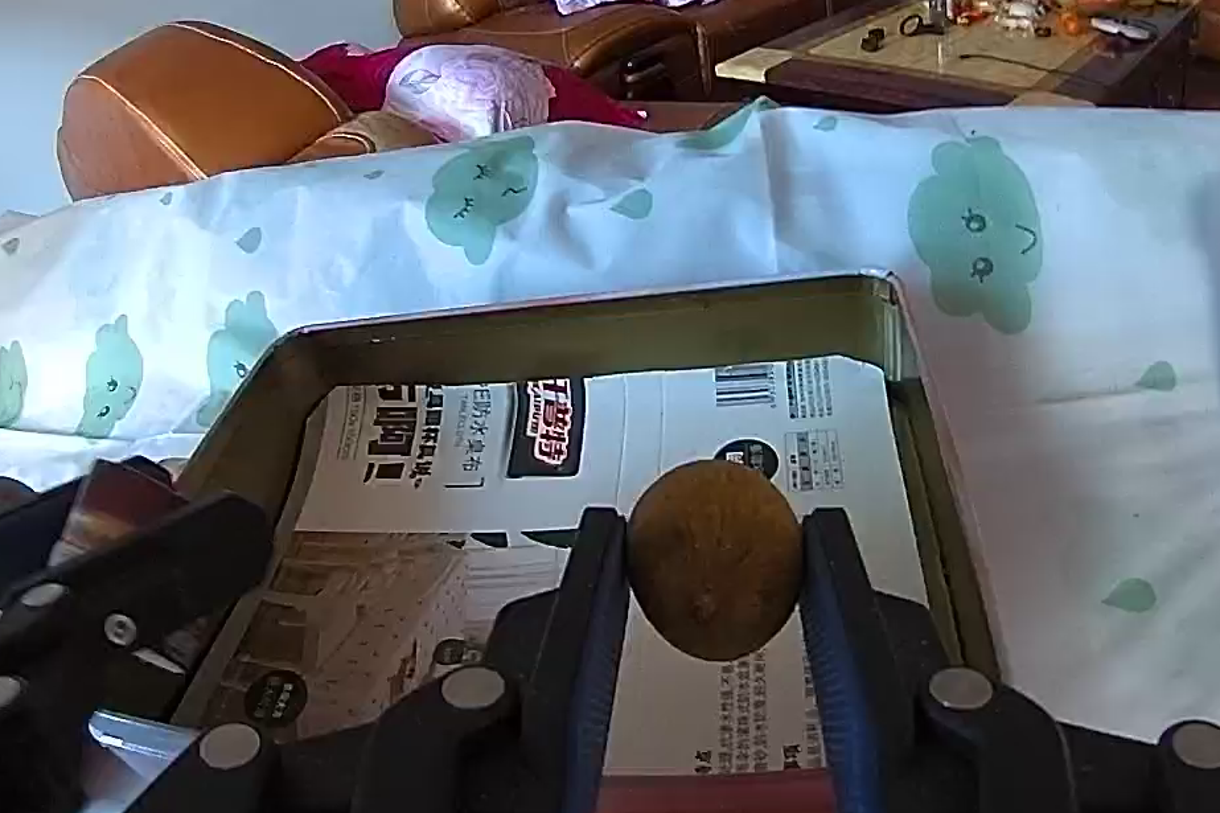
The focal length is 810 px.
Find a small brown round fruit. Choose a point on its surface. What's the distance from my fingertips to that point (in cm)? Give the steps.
Where the fingertips would meet: at (712, 548), depth: about 12.9 cm
Small brown round fruit: at (714, 537), depth: about 10.8 cm
Ahead = object depth - fingertip depth = 10.8 - 12.9 = -2.1 cm
Right of the fingertips: about 0.0 cm
Down from the fingertips: about -0.8 cm
Distance = sqrt(ahead^2 + right^2 + down^2) = sqrt((-2.1)^2 + 0.0^2 + (-0.8)^2) = 2.2 cm
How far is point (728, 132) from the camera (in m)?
0.312
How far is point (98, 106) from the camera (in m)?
1.117
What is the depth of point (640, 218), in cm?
27.1
